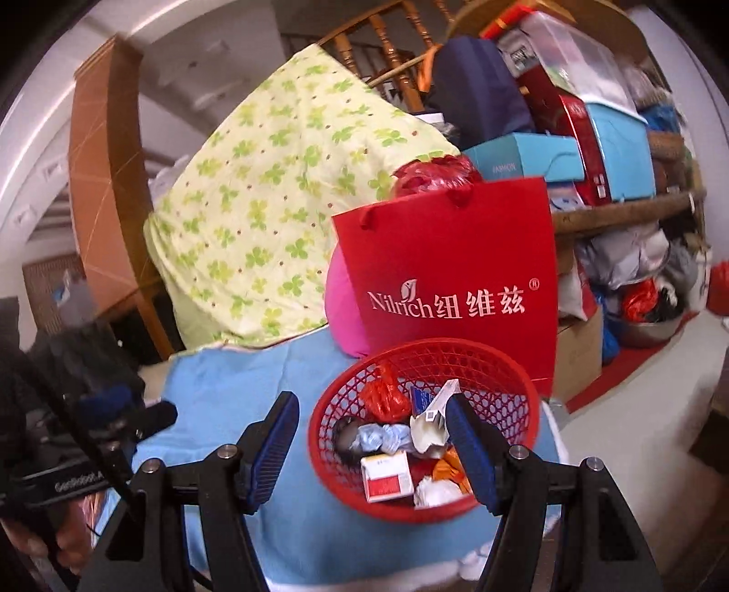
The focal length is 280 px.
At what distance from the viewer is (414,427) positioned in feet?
0.868

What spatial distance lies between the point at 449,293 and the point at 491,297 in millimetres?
58

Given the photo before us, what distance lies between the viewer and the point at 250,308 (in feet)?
3.671

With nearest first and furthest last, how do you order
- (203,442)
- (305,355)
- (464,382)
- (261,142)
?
(464,382)
(203,442)
(305,355)
(261,142)

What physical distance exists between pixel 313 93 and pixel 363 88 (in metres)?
0.242

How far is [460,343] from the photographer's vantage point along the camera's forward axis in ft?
1.133

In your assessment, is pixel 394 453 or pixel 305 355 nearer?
pixel 394 453

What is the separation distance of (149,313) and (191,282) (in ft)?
0.878

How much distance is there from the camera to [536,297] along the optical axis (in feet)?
1.039

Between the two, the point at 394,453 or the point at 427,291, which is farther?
the point at 427,291

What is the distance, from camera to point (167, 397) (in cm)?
77.2

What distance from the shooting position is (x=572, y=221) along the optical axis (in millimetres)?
491

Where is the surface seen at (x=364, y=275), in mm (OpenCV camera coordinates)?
(-7, -76, 457)

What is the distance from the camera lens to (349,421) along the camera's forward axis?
334 mm

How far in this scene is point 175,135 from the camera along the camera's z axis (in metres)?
2.333

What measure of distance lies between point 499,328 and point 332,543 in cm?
36.2

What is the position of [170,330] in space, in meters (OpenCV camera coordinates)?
(-1.000, 0.045, 1.155)

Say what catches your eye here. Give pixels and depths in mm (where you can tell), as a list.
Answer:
- red mesh basket [456, 345]
- small red-and-white box [387, 476]: 248 mm
- crumpled red plastic bag [385, 396]: 307 mm
